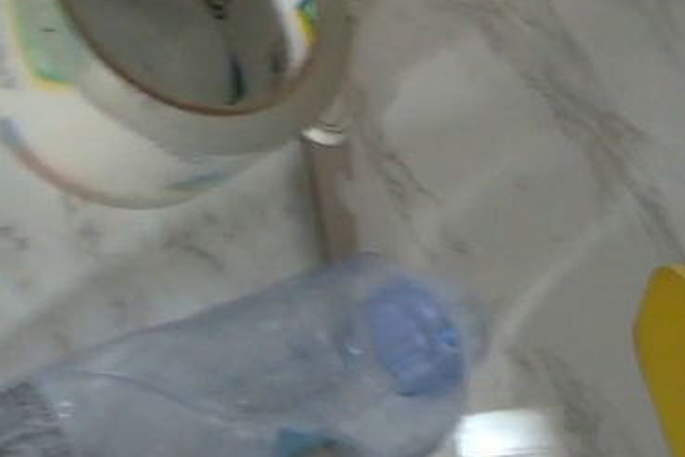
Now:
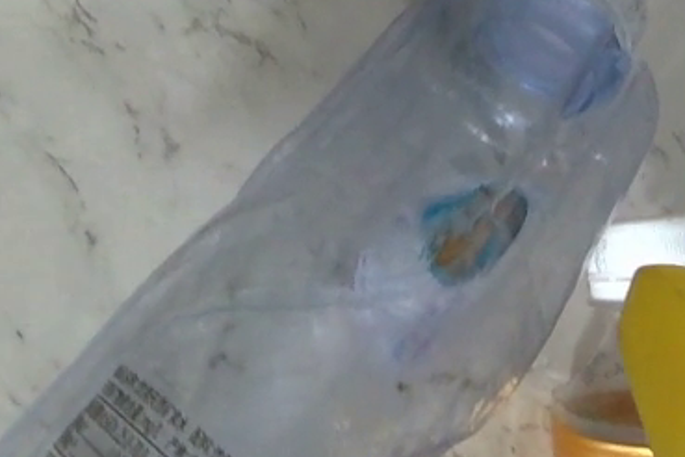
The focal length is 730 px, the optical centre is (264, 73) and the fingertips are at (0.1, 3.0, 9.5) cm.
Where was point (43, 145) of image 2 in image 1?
[52, 325]
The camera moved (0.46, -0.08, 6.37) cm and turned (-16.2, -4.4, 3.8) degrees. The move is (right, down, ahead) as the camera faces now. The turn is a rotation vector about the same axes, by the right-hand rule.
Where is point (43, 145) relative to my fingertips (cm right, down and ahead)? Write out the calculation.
Same point in image 1: (52, 325)
Lens distortion: small
Corrected for the turn = (52, 325) rotated by (16.2, 4.4, -3.8) degrees = (131, 117)
Shift in x = 131 - 43 = 88 px
Pixels from centre = 131 - 264 = -133 px
Depth = (focal length · move right - pixels from centre · move ahead) / shift = (730 · 0.46 - (-133) · 6.37) / 88 = (335.8 - (-847.21)) / 88 = 1183.01 / 88 = 13.4 cm
Right of the camera = (x - centre x) · depth / focal length = (43 - 264) · 13.4 / 730 = -4.1 cm
Down from the camera = (y - centre y) · depth / focal length = (145 - 73) · 13.4 / 730 = 1.3 cm
From the fingertips = (right, down, depth) - fingertips = (-4.1, 1.3, 13.4) - (0.1, 3.0, 9.5) = (-4.2, -1.7, 3.9) cm
Between the fingers? no
